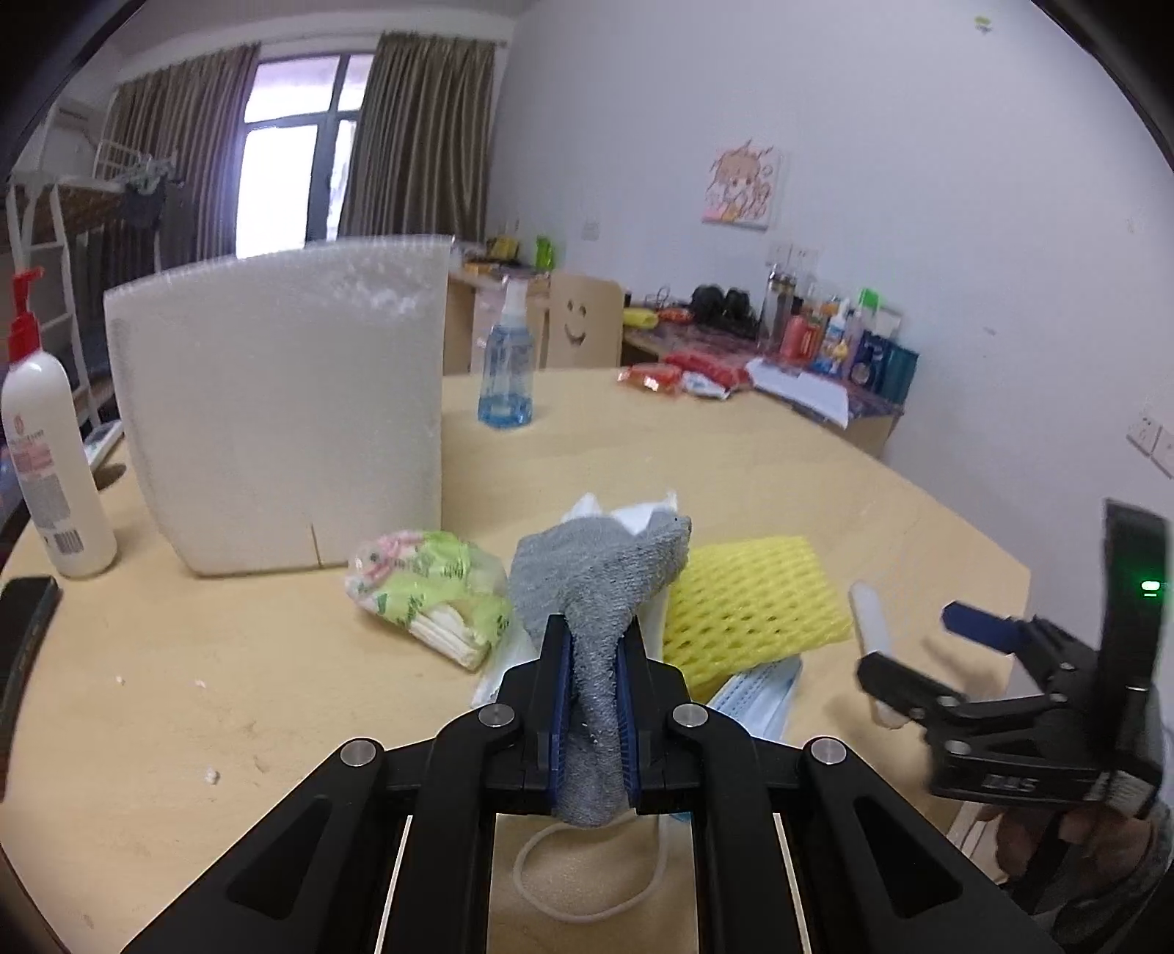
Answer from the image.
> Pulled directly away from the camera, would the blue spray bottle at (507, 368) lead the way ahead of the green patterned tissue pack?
yes
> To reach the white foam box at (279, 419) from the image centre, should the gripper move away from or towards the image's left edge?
towards
